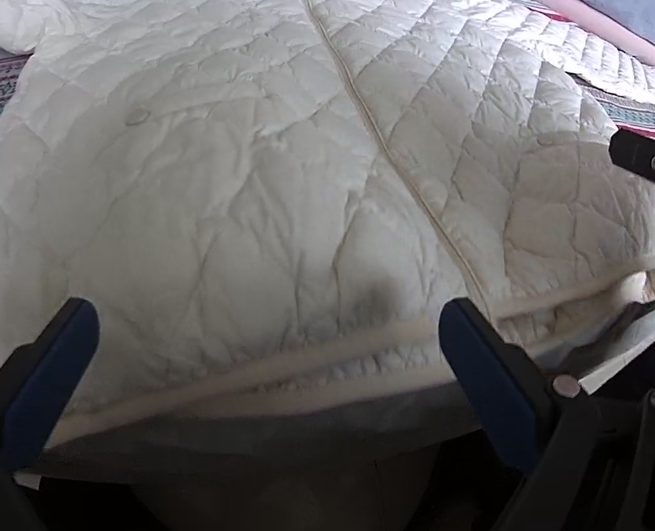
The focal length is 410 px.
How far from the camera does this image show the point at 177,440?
0.14 m

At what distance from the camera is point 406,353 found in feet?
0.50

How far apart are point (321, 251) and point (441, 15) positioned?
0.34 meters

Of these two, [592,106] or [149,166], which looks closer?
[149,166]

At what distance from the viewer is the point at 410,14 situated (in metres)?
0.34

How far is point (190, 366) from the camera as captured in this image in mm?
134

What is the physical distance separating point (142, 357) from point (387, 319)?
92mm

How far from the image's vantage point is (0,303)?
124 mm

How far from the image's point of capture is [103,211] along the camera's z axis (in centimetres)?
15.3

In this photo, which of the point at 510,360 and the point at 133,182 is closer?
the point at 510,360

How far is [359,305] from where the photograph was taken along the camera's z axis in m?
0.15

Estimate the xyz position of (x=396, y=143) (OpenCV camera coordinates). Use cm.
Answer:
(3.8, -6.5, 21.0)

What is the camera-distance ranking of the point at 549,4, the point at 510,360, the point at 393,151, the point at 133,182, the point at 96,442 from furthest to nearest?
the point at 549,4 → the point at 393,151 → the point at 133,182 → the point at 96,442 → the point at 510,360

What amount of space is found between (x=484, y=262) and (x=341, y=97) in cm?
12.5

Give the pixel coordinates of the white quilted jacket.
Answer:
(283,143)

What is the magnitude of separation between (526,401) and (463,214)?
13.3cm

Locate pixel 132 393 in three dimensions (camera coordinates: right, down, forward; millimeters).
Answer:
(-66, 48, 126)

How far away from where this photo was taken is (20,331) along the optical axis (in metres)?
0.12
